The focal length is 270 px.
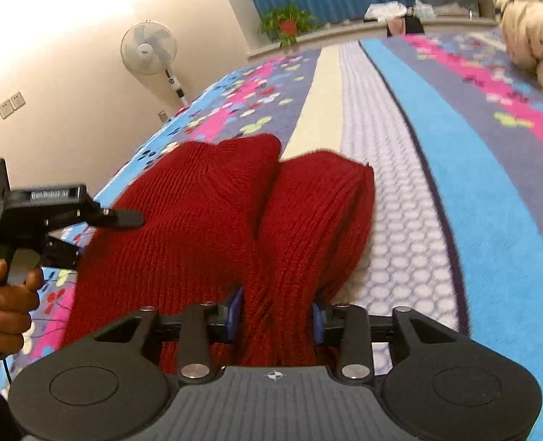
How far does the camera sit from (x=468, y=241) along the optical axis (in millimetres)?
195

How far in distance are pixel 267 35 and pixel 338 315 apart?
243.2 centimetres

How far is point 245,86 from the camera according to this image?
0.98 metres

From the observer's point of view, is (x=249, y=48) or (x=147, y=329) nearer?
(x=147, y=329)

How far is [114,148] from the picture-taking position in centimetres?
161.5

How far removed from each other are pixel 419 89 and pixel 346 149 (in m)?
0.30

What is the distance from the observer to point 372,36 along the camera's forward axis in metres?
1.49

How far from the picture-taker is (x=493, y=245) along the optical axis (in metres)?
0.18

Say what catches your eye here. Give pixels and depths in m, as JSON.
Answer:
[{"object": "bed", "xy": [442, 166], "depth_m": 0.280}]

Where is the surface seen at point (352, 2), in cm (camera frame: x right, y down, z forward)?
(70.8, -194.0, 176.3)

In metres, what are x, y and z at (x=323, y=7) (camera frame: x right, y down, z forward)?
(0.457, -1.930, 1.879)

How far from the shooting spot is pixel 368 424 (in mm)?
38

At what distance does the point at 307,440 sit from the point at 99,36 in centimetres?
229.7

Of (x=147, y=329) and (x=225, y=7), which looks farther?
(x=225, y=7)

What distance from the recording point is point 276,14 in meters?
1.69

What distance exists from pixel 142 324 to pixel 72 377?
0.03 metres

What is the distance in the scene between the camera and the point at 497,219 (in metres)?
0.20
